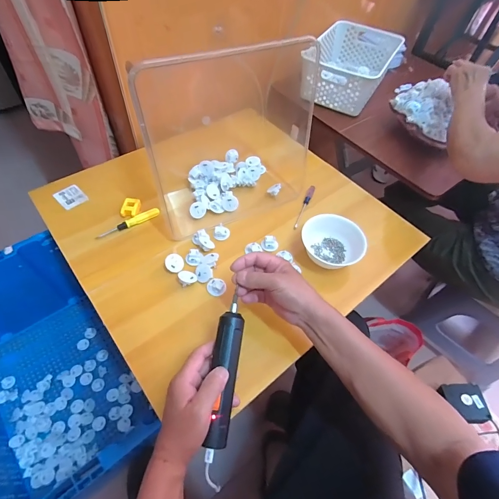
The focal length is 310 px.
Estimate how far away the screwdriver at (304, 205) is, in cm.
66.0
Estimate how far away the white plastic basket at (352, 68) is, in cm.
86.8
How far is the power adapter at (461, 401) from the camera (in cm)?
65.9
